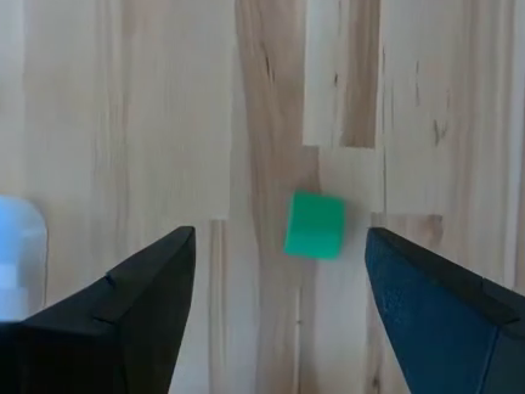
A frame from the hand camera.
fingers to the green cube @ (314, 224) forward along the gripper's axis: 4.4 in
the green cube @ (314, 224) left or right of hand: right
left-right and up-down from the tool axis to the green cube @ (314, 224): 1.0 in right; 1.9 in down
